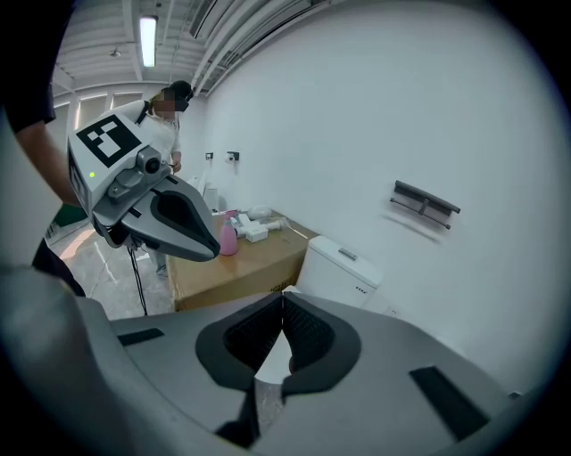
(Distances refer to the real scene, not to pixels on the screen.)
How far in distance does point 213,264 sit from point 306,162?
0.817m

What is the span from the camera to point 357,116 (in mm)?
565

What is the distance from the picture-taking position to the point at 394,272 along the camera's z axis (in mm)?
574

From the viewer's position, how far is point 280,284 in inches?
27.59

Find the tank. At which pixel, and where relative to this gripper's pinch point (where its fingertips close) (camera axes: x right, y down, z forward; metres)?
(343, 264), offset (0.253, 0.110, 0.413)

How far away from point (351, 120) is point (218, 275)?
0.999 meters

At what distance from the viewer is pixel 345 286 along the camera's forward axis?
20.57 inches

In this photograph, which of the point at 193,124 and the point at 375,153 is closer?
the point at 375,153

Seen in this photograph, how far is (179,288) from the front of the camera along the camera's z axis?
1.170 ft

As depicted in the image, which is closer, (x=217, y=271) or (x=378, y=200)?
(x=217, y=271)

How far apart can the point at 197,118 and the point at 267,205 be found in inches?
131.39

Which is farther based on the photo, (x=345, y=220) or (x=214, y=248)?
(x=345, y=220)

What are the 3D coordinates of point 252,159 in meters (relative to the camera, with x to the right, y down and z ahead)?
(-0.338, -0.690, 1.313)

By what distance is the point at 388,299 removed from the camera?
23.63 inches

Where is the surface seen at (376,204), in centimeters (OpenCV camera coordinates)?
(47.0, -10.8, 60.5)

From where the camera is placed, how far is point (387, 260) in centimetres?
59.7

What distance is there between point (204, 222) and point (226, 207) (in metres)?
2.039

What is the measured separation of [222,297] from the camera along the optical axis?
1.467 ft
